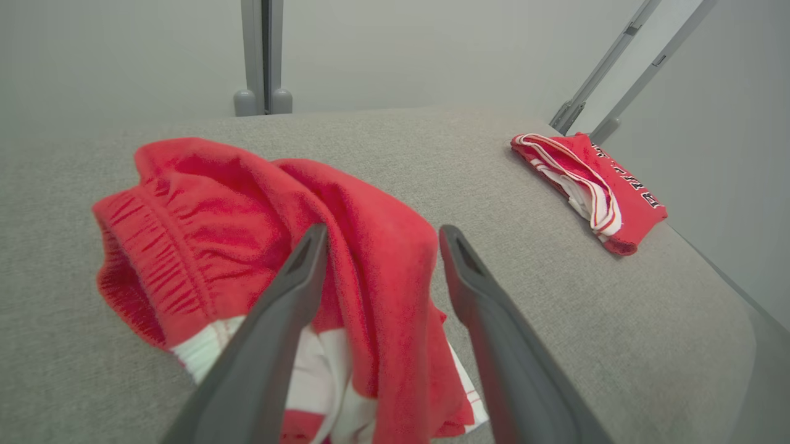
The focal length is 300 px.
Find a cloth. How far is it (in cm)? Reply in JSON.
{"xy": [204, 229], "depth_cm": 11.4}
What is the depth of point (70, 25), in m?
0.380
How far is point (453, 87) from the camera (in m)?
0.791
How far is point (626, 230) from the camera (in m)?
0.322
